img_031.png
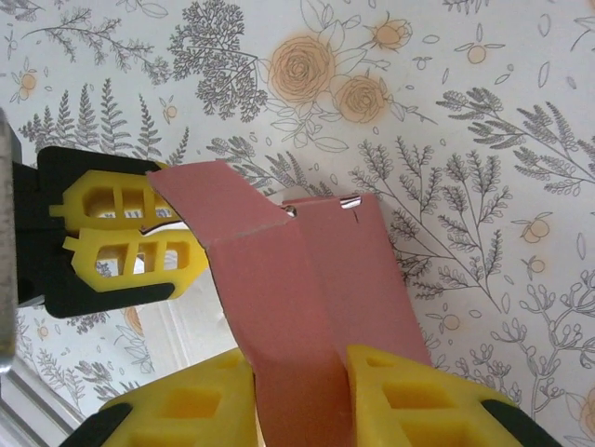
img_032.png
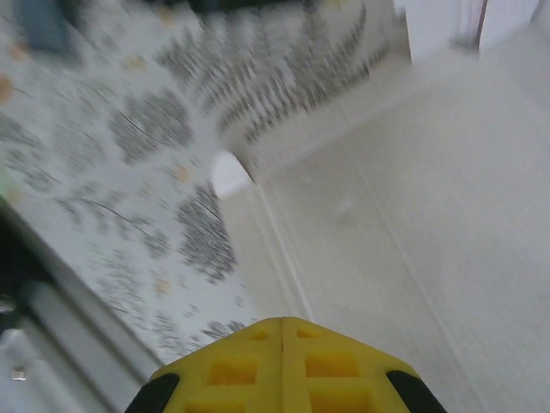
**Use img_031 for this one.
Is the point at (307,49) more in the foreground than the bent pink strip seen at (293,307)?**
No.

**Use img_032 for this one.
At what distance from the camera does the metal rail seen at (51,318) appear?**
23.7cm.

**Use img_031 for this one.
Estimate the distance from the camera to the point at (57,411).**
28.8cm.

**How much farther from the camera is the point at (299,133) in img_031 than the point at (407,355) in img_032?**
6.8cm.

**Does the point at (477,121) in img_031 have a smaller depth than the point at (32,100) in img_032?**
Yes.

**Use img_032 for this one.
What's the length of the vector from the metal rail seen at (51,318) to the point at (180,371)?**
23.0cm.

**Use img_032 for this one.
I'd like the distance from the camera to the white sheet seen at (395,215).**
16.5cm.

